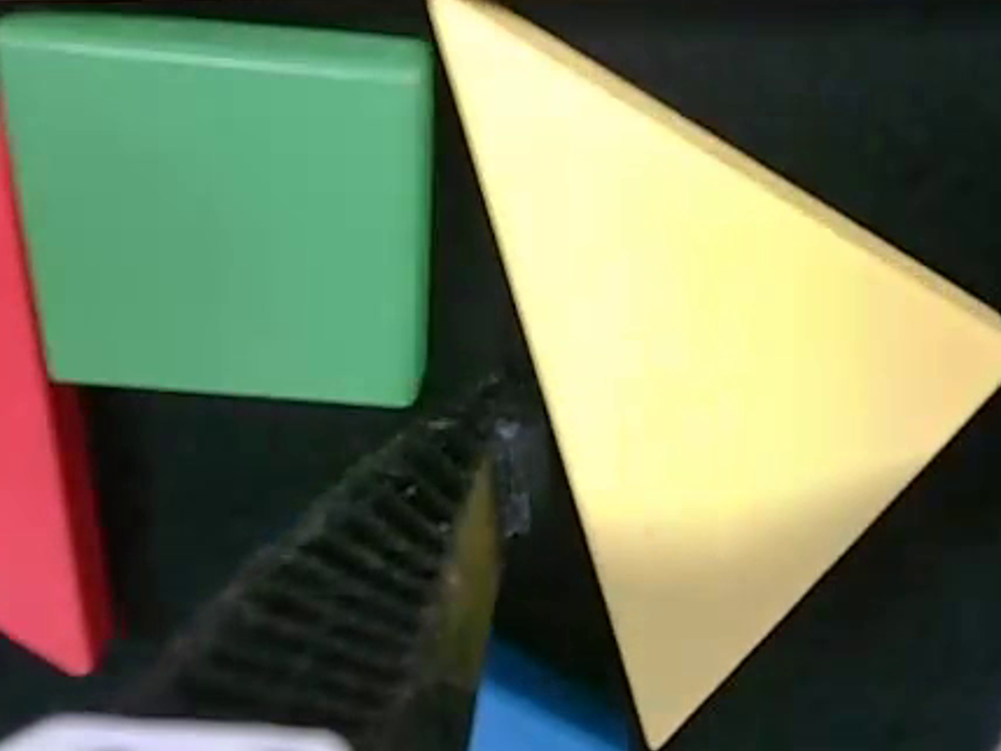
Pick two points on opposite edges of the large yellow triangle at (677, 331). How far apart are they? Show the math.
Physical size: about 4.1 cm
Edges: (538, 373), (916, 261)
Size in the image = sqrt((916 - 538)^2 + (373 - 261)^2) = 394 px
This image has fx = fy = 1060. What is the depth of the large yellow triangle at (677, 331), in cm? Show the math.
Distance = focal length * physical size / size in the image = 1060 * 4.1 / 394 = 11.0 cm
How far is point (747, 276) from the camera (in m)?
0.105
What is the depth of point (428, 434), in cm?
10.8
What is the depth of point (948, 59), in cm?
10.2
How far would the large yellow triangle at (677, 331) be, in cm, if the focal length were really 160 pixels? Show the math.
Distance = focal length * physical size / size in the image = 160 * 4.1 / 394 = 1.7 cm
